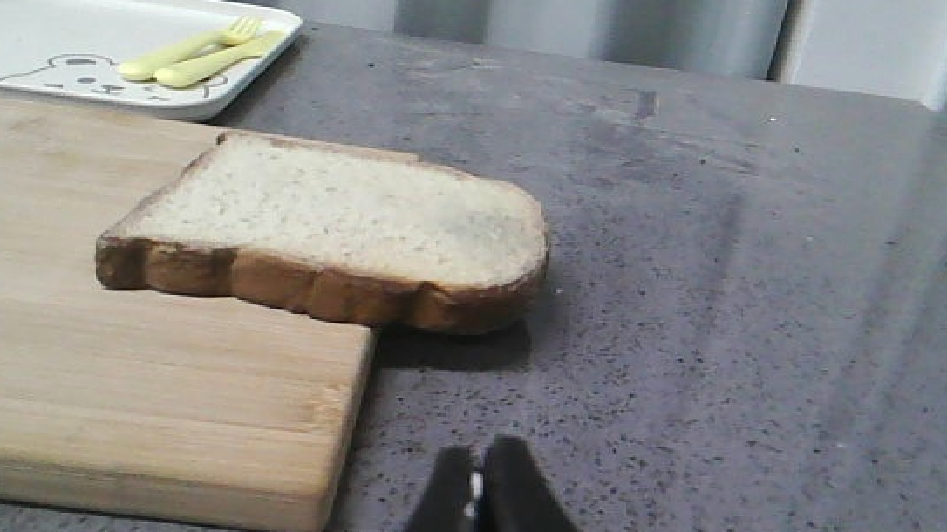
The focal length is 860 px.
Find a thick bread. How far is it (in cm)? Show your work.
Position in the image: (463, 271)
Endpoints: (139, 204), (544, 264)
Size in the image = √((544 − 139)² + (264 − 204)²) = 409 px
Physical size ≈ 13.8 cm
Distance = focal length × physical size / size in the image = 860 × 13.8 / 409 = 29.0 cm
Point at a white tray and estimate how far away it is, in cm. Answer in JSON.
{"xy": [47, 35], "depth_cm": 56.6}
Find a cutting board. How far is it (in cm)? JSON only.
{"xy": [74, 393], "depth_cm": 22.2}
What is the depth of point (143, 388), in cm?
22.8
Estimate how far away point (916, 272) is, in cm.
40.3
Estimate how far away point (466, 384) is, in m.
0.277
